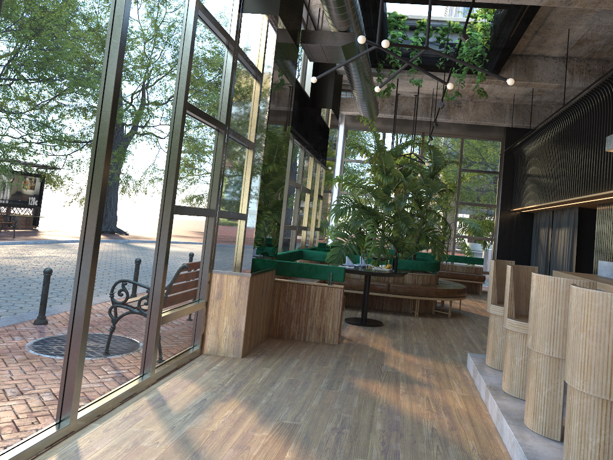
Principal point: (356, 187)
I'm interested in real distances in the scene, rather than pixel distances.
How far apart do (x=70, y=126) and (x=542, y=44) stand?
24.3 feet

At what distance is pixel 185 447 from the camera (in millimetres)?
2952

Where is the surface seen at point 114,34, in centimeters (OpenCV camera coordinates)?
(-144, -90, 314)

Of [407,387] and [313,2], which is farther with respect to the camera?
[313,2]

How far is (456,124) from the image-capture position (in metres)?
13.1

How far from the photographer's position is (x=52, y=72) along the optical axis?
2.66m

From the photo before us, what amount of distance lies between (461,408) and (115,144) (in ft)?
10.2

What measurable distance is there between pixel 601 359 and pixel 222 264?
351 centimetres

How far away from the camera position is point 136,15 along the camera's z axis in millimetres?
3393

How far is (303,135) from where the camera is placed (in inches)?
331

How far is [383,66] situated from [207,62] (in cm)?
480

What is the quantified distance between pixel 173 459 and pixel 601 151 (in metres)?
6.43

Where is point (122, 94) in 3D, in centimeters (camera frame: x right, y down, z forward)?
(-147, -58, 331)

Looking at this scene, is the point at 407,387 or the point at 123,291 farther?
the point at 407,387

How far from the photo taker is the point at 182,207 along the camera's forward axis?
4.24 metres

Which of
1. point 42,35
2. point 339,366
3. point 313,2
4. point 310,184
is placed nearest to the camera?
point 42,35

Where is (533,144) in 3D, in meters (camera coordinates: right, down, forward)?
(3.66, -0.89, 11.06)

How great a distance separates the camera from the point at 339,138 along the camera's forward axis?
13.1 m

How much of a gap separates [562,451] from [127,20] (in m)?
3.58

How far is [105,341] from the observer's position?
3.38 meters

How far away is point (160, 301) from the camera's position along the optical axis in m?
3.98

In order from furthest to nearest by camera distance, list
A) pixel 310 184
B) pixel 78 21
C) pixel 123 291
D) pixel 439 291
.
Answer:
pixel 310 184 > pixel 439 291 > pixel 123 291 > pixel 78 21

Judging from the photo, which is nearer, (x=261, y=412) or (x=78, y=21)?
(x=78, y=21)
